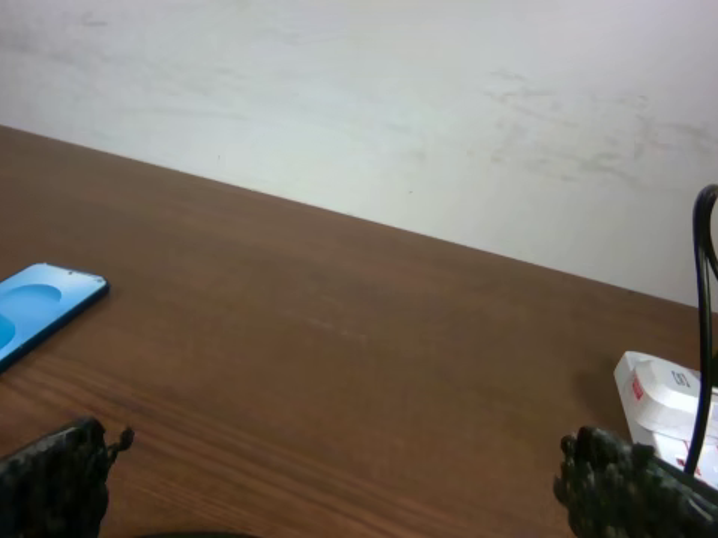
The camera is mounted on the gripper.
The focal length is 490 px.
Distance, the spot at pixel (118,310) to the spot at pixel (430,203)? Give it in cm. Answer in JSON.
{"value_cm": 37.9}
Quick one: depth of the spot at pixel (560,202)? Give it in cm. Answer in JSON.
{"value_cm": 57.2}
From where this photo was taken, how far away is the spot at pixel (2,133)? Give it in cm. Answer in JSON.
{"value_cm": 68.8}
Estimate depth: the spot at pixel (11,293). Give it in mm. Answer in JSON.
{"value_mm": 368}
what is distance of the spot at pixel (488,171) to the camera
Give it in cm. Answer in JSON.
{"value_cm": 57.7}
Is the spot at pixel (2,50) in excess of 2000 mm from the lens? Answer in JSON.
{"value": false}
